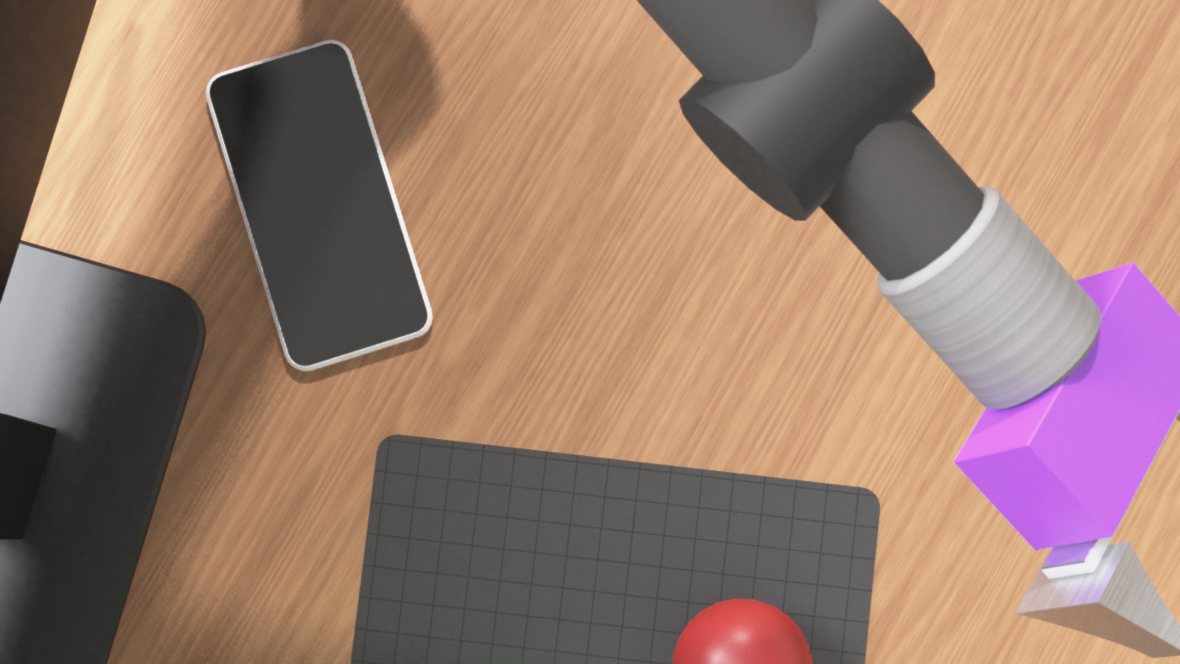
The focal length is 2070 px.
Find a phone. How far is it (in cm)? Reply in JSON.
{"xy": [319, 206], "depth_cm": 100.6}
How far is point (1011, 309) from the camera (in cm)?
72.6
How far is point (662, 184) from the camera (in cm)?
101.8
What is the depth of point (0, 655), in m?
0.980
